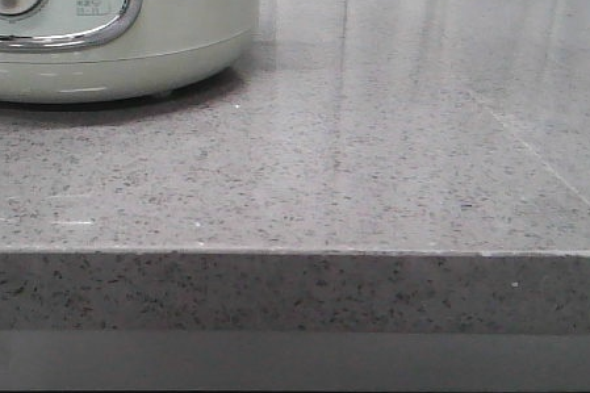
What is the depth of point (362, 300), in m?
0.259
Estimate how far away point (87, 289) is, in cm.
25.8
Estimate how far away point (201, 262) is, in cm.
25.3
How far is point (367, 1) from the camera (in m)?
0.838
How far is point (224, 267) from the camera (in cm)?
25.4
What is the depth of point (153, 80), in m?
0.363
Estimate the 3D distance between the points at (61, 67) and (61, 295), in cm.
13.3
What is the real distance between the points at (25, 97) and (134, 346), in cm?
14.9
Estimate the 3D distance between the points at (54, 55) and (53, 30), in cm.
1.7
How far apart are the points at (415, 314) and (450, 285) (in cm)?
1.8
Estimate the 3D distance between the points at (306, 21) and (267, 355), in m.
0.625
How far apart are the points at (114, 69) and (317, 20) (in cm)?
55.3
